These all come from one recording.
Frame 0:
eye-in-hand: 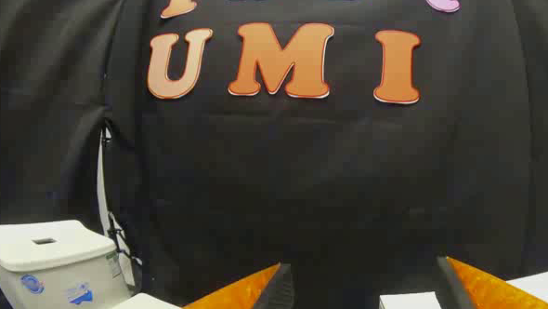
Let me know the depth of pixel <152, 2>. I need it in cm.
Approximately 132.1 centimetres.
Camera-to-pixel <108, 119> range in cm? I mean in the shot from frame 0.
It's roughly 138.6 centimetres from the lens.
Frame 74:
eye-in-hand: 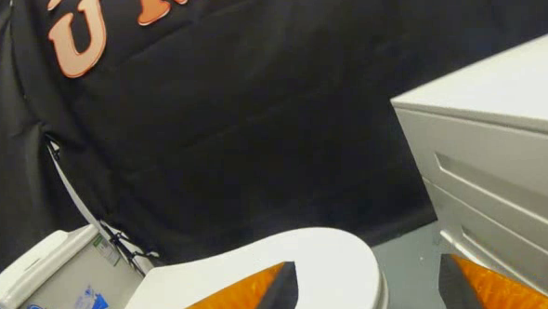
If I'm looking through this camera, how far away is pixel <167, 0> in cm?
That's 88.1 centimetres.
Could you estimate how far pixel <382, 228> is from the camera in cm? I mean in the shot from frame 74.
Estimated at 101.8 centimetres.
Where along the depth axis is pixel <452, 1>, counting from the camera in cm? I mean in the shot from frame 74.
76.1 centimetres, roughly.
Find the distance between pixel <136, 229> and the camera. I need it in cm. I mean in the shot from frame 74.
Its depth is about 137.9 centimetres.
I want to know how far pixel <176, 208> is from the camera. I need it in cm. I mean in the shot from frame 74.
121.6 centimetres.
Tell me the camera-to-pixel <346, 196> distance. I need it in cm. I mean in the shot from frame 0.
Close to 102.0 centimetres.
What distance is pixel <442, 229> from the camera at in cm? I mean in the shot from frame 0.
Close to 92.1 centimetres.
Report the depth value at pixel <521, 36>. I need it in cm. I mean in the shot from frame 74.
It's about 69.9 centimetres away.
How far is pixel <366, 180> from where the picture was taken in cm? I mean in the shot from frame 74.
Depth: 102.3 centimetres.
